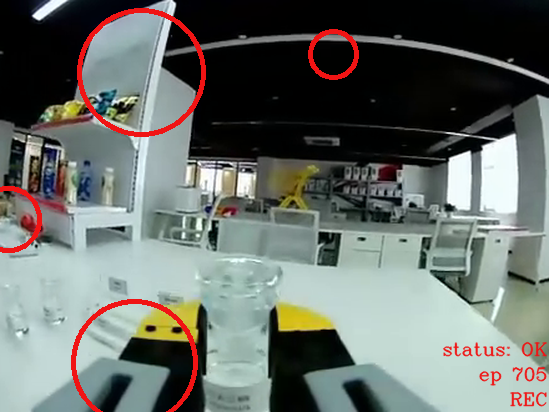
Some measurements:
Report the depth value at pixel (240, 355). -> It's roughly 102 mm from the lens.
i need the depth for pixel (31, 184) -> Depth: 957 mm.
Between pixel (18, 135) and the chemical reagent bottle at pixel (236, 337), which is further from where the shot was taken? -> It's pixel (18, 135).
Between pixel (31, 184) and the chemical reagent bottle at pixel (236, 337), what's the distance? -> Close to 1536 mm.
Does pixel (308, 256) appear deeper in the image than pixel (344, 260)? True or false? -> False
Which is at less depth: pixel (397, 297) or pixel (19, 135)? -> Pixel (397, 297), it seems.
